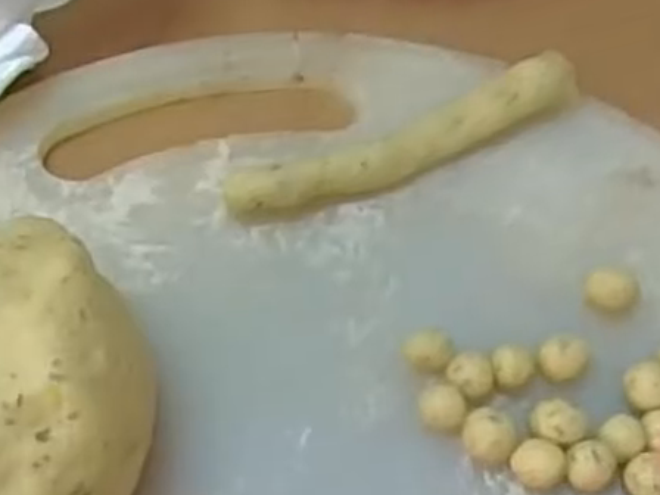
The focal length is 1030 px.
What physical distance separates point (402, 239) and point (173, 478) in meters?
0.107

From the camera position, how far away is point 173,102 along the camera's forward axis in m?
0.357

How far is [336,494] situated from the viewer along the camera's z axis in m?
0.286

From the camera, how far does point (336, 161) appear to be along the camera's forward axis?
330 millimetres

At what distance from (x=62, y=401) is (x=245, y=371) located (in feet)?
0.267

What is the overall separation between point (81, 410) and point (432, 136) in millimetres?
164

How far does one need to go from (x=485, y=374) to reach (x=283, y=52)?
14.1 centimetres

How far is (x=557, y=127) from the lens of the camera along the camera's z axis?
0.364 m

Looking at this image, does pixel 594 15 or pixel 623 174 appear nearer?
pixel 623 174

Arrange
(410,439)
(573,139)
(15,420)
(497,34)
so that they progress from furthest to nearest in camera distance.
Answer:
1. (497,34)
2. (573,139)
3. (410,439)
4. (15,420)

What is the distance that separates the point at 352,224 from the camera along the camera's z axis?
335 millimetres

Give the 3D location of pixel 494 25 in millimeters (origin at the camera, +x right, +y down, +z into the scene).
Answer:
(62, -84, 412)

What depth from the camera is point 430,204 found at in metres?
0.343

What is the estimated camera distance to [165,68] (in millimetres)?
363

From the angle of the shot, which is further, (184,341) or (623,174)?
(623,174)

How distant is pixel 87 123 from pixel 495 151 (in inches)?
5.42

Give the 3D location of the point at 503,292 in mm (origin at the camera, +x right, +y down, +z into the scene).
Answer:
(53, 14, 330)

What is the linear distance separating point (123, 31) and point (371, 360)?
15.7 cm

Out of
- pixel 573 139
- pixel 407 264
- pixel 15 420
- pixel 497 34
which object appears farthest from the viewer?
pixel 497 34

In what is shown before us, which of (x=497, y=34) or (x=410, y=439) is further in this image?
(x=497, y=34)

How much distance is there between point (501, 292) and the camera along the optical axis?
1.082 ft

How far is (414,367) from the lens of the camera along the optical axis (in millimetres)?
303

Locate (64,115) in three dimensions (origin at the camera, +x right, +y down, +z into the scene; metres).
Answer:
(-0.091, -0.045, 0.347)
